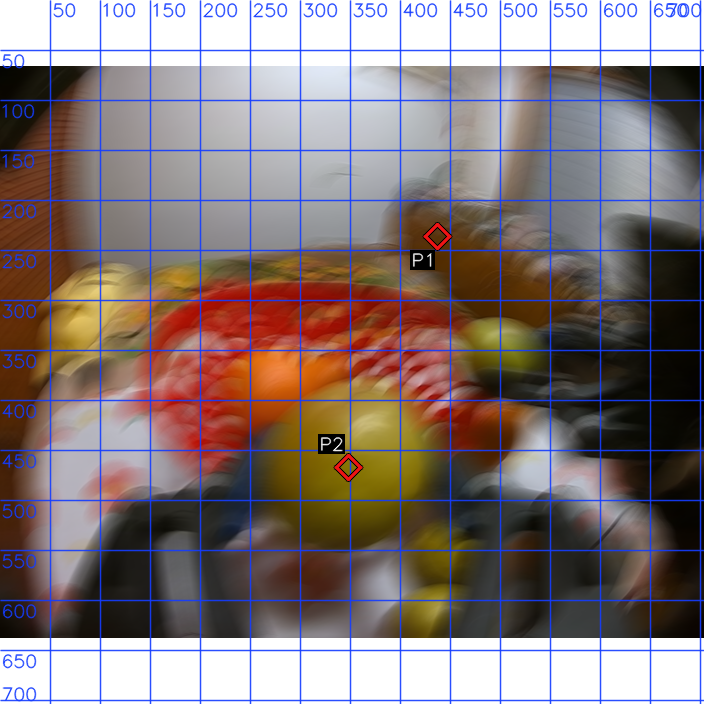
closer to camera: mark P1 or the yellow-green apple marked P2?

Going with the yellow-green apple marked P2.

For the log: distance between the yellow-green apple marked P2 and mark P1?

Just about 1965 millimetres.

